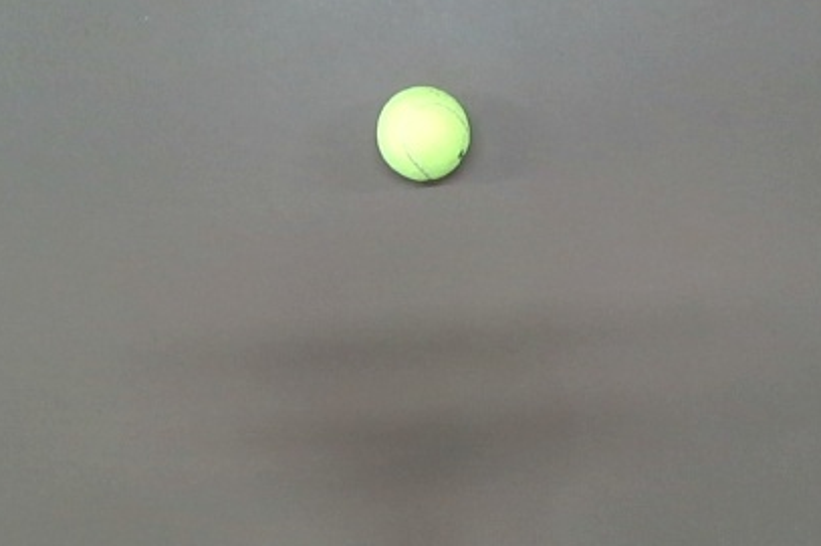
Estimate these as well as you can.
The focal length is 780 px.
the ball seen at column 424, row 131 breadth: 6.3 centimeters
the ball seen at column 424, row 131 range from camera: 53.6 centimeters
